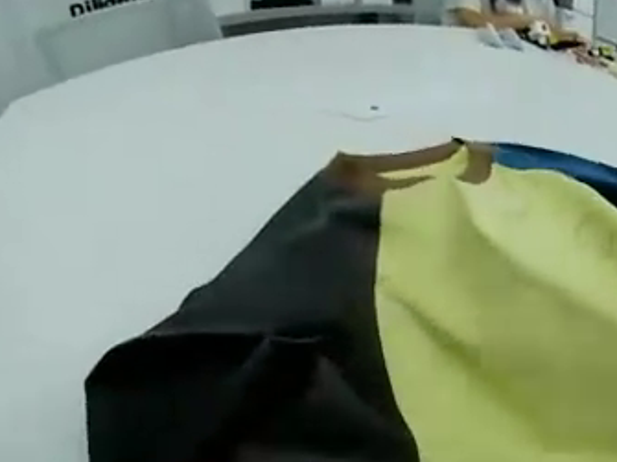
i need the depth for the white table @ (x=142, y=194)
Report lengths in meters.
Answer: About 0.271 m.
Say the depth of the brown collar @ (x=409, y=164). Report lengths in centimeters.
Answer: About 27.7 cm.
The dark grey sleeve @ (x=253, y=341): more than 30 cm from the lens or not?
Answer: No.
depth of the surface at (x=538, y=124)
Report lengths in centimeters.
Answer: About 40.2 cm.
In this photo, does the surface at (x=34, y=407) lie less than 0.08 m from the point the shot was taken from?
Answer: No.
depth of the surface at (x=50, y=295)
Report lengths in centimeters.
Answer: About 18.8 cm.
